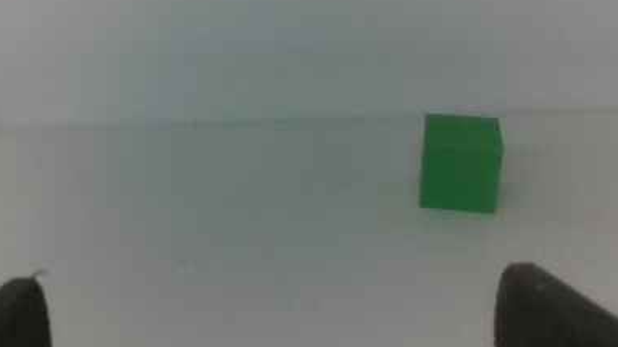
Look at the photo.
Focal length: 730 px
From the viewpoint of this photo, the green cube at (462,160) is 49.8 centimeters away.
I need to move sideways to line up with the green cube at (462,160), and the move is 14.2 centimeters to the right.
